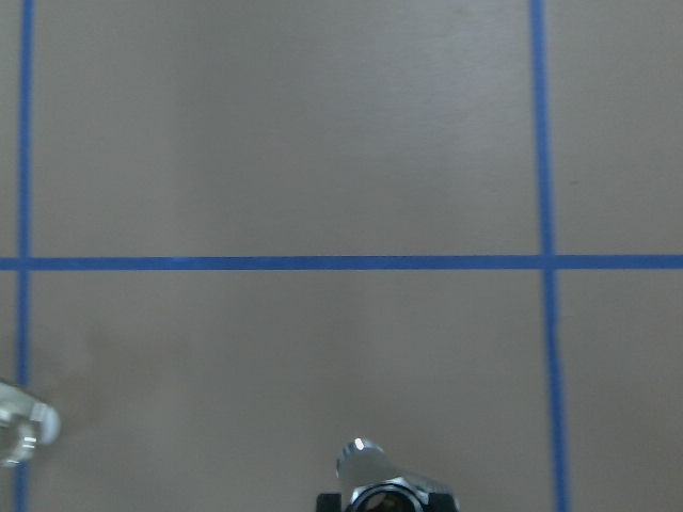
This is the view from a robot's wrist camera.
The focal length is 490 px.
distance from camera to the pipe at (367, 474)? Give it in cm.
Looks like 17.4 cm.

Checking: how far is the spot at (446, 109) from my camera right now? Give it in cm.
Somewhere near 36.3 cm.

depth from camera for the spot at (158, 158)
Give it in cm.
Looks like 38.1 cm.

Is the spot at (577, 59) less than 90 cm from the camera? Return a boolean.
True

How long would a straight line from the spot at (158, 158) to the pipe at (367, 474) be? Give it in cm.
Roughly 29.8 cm.

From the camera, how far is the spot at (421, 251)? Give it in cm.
Roughly 35.8 cm from the viewpoint.

